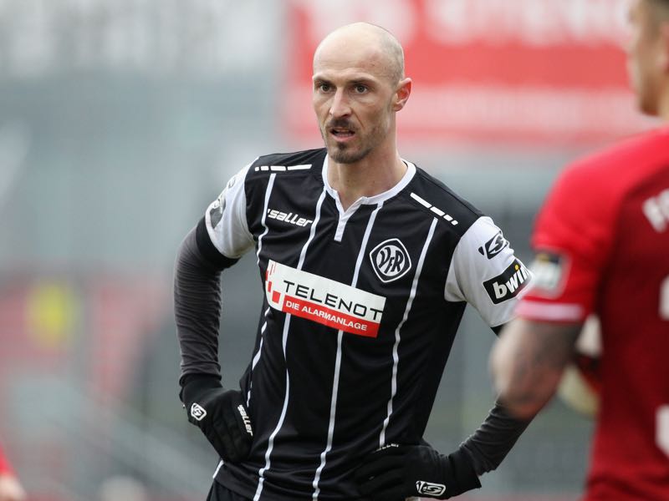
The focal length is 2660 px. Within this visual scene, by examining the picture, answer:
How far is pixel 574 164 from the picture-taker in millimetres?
5000

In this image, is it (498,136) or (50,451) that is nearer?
(50,451)

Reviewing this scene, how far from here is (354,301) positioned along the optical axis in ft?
24.5

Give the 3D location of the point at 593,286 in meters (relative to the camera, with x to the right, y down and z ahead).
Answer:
(0.48, 0.07, 4.90)

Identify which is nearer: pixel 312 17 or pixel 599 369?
pixel 599 369

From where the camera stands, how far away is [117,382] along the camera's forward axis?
30109mm

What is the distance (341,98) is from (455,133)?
2512 centimetres

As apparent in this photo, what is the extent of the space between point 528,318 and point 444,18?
2800cm

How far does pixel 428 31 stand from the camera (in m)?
32.6

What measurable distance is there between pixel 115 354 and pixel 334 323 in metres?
23.1

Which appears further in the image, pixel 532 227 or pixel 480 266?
pixel 532 227

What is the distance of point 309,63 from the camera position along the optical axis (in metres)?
32.4

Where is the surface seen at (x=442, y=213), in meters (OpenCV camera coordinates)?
(0.31, -0.11, 7.58)

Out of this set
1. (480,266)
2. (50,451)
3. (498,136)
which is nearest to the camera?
(480,266)

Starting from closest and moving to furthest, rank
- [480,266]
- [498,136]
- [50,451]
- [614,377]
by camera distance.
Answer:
[614,377]
[480,266]
[50,451]
[498,136]

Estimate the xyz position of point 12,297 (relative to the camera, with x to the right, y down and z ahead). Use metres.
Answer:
(-3.82, 0.56, 31.48)

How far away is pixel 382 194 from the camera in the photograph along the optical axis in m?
7.71

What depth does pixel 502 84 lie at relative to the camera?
33125mm

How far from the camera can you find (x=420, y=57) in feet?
107

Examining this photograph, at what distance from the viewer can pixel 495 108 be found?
108ft

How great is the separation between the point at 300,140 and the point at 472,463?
79.6 feet

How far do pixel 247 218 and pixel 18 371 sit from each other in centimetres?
2263

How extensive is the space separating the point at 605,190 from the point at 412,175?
299 centimetres
